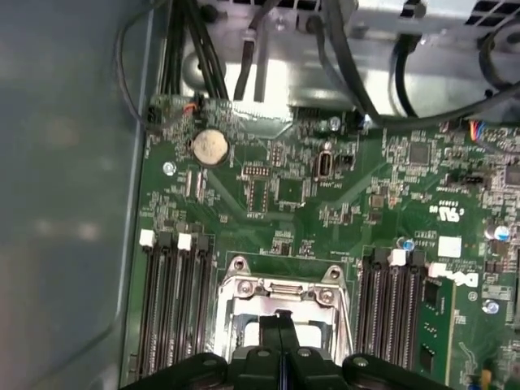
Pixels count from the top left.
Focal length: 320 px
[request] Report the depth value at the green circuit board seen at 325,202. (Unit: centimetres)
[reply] Depth: 18.9cm.
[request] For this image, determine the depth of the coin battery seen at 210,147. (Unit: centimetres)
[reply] It's roughly 18.5cm from the lens.
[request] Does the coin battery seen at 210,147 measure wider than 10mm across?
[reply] yes
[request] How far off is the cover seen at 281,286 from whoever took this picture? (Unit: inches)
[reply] I'd say 7.2in.
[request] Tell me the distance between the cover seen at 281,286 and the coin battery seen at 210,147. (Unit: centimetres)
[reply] Best guess: 8.8cm.
